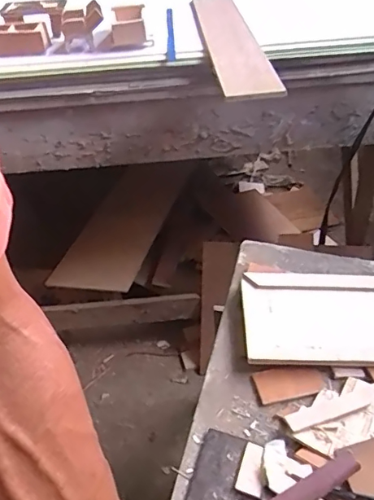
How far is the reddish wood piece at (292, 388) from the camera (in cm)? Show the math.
Endpoints: (255, 390), (323, 375)
Real span: about 7.5 cm
Apparent span = sqrt((323 - 255)^2 + (390 - 375)^2) = 70 px
Focal length: about 480 px
Distance from the camera = focal length * real span / apparent span = 480 * 7.5 / 70 = 51.4 cm
